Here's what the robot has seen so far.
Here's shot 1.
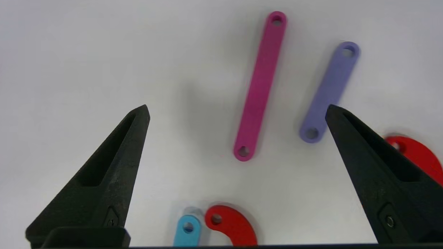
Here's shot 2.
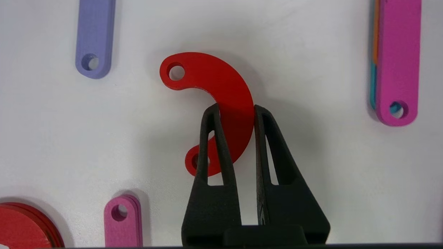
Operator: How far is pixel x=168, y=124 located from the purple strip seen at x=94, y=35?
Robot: 6.7 centimetres
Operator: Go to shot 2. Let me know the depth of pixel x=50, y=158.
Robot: 13.5 centimetres
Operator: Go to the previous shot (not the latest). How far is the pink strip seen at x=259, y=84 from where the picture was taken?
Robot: 19.3 centimetres
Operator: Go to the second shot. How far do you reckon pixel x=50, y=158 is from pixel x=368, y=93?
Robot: 18.8 centimetres
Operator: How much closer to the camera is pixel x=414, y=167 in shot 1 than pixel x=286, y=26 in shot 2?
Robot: 5.6 centimetres
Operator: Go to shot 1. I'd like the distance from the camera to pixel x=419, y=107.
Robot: 18.0 centimetres
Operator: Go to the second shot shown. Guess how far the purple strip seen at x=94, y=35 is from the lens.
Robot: 13.1 centimetres
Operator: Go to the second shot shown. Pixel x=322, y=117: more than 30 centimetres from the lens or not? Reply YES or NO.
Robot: NO
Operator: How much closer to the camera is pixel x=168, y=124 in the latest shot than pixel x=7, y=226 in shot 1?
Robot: 9.5 centimetres
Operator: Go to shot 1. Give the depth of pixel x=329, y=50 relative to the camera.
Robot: 19.2 centimetres
